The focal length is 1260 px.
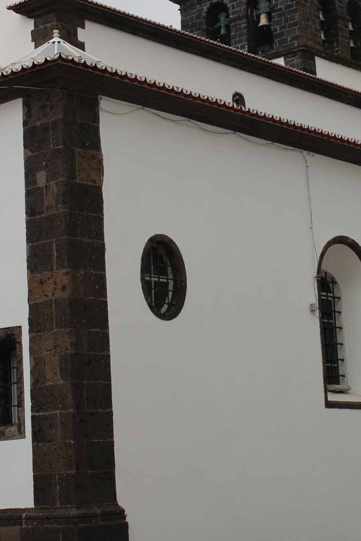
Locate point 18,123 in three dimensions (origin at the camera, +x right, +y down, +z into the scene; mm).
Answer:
(-1640, -1496, 12786)

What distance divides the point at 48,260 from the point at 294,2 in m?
18.6

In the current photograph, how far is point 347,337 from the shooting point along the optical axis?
16.5 m

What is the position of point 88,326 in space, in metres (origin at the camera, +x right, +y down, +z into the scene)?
(-0.88, 0.54, 12.20)

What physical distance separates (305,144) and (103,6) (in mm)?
5067

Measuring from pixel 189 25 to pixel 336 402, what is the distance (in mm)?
17758

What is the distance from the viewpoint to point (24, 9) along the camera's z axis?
62.3ft

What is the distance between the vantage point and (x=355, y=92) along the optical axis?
24386 millimetres

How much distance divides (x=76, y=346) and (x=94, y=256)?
3.12ft

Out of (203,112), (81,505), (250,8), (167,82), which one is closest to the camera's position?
(81,505)

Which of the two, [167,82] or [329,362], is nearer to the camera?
[329,362]

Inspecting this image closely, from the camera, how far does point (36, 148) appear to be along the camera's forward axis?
12.6 m

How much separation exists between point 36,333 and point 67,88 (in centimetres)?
241

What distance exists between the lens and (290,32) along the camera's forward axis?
2923cm

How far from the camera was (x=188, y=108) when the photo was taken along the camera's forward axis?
45.3 feet

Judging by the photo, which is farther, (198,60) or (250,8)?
(250,8)

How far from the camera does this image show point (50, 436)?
39.6 feet

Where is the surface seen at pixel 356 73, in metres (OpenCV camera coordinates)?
(4.23, -4.76, 30.20)

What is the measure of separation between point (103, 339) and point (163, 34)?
942cm

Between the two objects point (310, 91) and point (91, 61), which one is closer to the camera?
point (91, 61)

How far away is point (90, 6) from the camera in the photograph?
62.3 feet

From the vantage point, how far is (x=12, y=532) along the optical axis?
39.9ft

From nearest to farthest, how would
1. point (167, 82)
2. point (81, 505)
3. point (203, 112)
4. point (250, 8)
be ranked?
1. point (81, 505)
2. point (203, 112)
3. point (167, 82)
4. point (250, 8)
